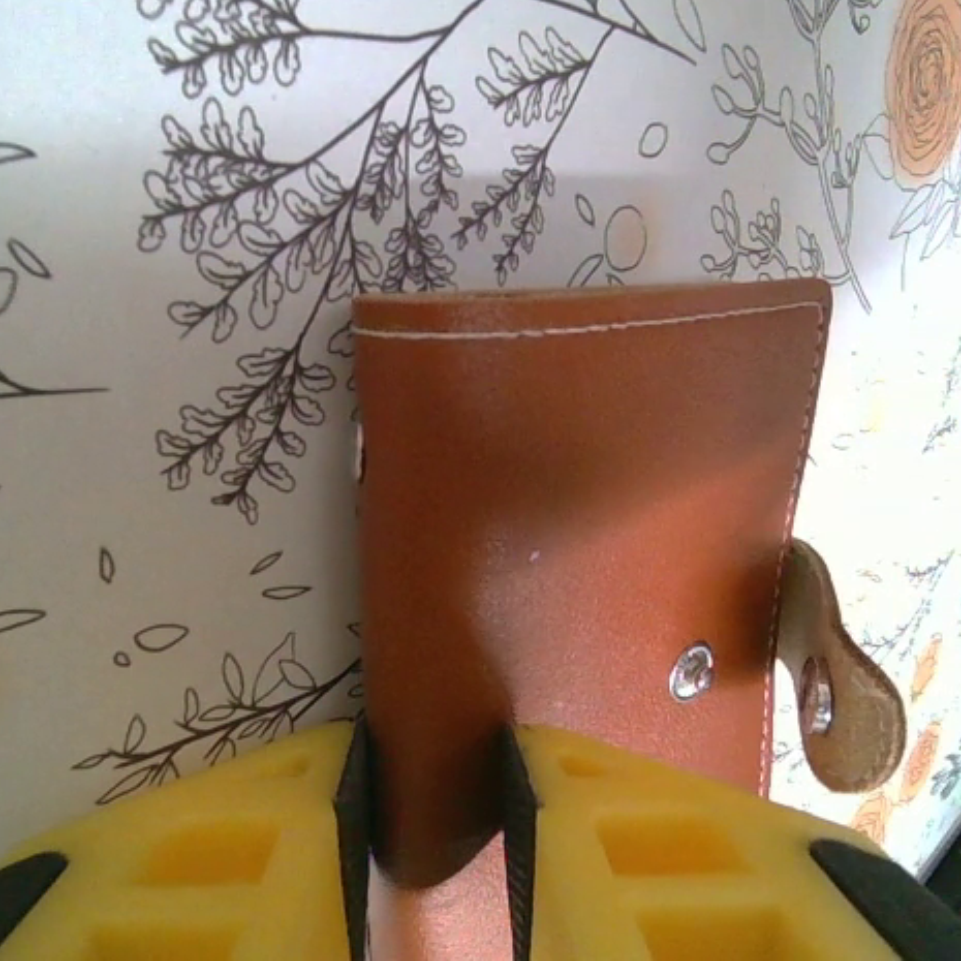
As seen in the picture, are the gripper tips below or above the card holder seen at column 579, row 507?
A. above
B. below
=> B.
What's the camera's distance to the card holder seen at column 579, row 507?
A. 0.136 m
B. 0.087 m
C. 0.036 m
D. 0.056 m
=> B.
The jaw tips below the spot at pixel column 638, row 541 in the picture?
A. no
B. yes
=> B.
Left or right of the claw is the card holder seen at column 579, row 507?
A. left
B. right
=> B.
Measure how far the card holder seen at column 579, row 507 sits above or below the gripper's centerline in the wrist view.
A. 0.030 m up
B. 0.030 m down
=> A.
